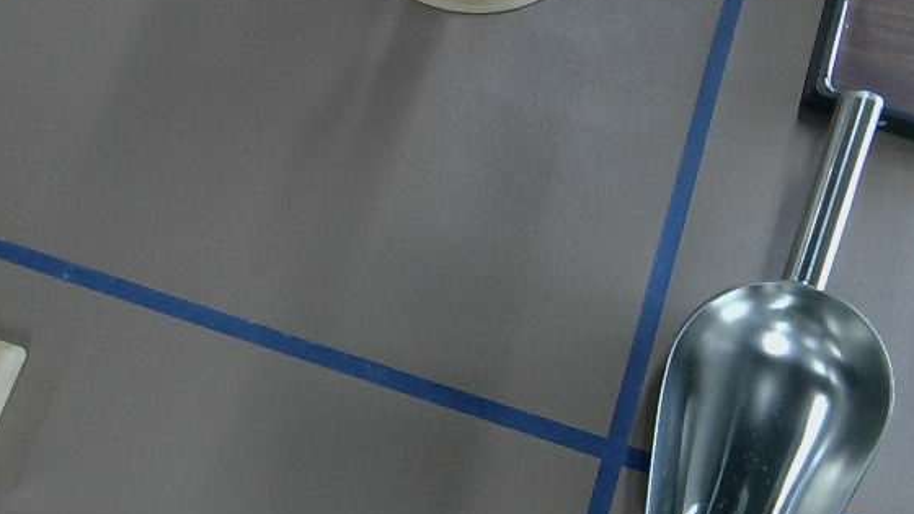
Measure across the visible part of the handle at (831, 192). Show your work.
Physical span ≈ 8.9 cm
Edge pixels: (803, 282), (864, 91)
Span in pixels = √((864 - 803)² + (282 - 91)²) = 201 px
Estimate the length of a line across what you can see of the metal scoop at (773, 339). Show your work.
Physical span ≈ 8.7 cm
Edge pixels: (699, 310), (892, 387)
Span in pixels = √((892 - 699)² + (387 - 310)²) = 208 px
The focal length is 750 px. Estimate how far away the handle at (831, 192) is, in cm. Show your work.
Distance = focal length × physical span / span in pixels = 750 × 8.9 / 201 = 33.2 cm
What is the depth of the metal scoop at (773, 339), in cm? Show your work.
Distance = focal length × physical span / span in pixels = 750 × 8.7 / 208 = 31.4 cm
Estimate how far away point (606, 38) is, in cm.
41.2
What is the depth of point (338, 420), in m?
0.366
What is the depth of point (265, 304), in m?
0.380
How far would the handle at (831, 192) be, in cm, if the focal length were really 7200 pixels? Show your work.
Distance = focal length × physical span / span in pixels = 7200 × 8.9 / 201 = 318.8 cm
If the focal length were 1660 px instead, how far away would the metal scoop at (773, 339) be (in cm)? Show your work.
Distance = focal length × physical span / span in pixels = 1660 × 8.7 / 208 = 69.4 cm
